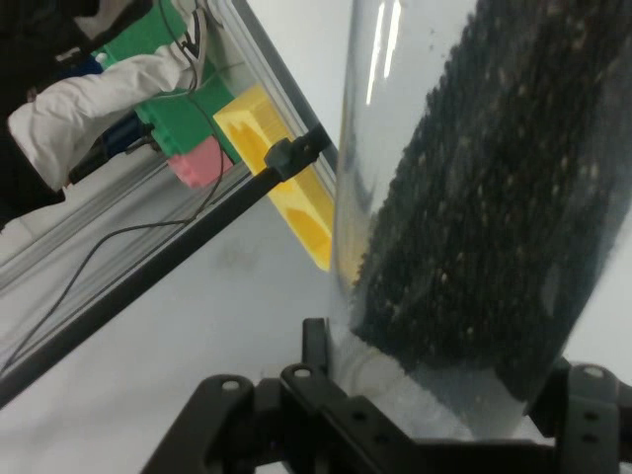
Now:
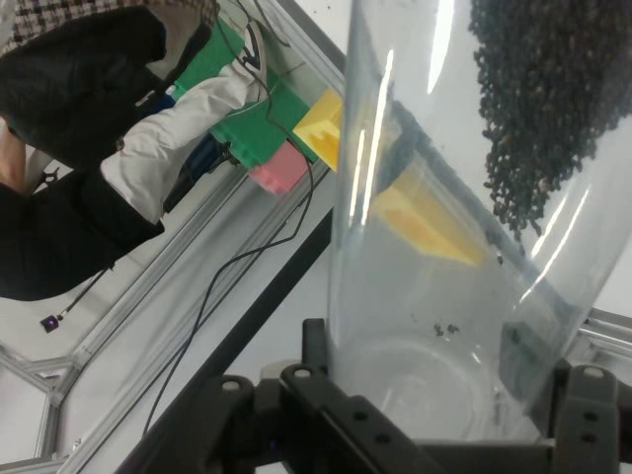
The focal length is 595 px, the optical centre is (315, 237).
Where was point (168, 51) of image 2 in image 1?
[101, 10]
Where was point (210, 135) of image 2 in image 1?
[134, 113]
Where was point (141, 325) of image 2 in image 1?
[20, 296]
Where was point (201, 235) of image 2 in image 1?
[105, 214]
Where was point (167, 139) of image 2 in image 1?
[86, 106]
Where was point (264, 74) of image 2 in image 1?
[201, 64]
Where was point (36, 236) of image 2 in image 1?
out of view
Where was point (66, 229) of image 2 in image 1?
out of view
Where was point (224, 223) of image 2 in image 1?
[132, 207]
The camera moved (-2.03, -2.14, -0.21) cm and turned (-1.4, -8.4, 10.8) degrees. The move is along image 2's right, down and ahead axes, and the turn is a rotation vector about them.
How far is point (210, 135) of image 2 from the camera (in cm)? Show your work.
Same point in image 1: (134, 113)
Lens distortion: small
With the camera's turn undone = (134, 113) rotated by (1.4, 8.4, -10.8) degrees = (204, 130)
Parallax in x = 204 - 210 = -6 px, too small to triangulate
Depth ≈ 290.5 cm
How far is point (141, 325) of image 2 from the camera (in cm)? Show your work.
Same point in image 1: (20, 296)
Lens distortion: small
With the camera's turn undone = (20, 296) rotated by (1.4, 8.4, -10.8) degrees = (136, 322)
Parallax in x = 136 - 141 = -5 px, too small to triangulate
Depth ≈ 309.1 cm
